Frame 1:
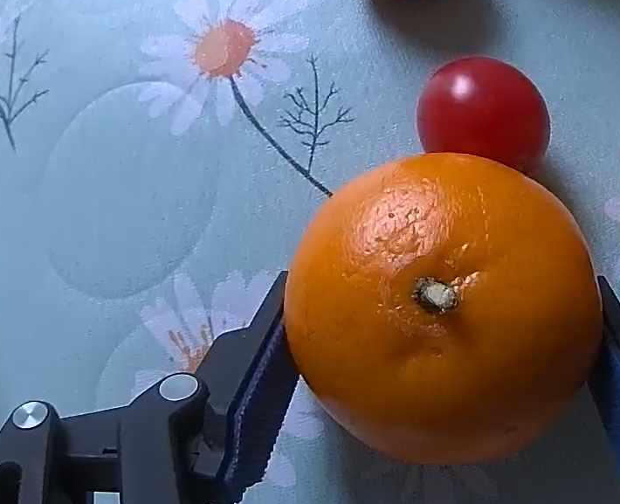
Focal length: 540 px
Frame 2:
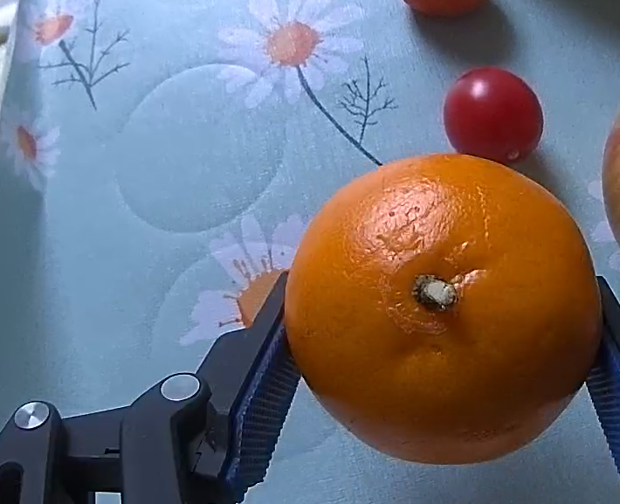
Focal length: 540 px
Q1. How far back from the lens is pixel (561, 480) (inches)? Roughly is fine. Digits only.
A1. 5

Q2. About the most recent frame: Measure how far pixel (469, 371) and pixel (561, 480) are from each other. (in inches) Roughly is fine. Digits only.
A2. 4

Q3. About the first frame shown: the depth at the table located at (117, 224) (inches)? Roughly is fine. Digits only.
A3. 6

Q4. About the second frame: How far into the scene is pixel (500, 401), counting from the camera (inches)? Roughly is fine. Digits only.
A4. 3

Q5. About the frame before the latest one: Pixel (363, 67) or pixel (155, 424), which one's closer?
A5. pixel (155, 424)

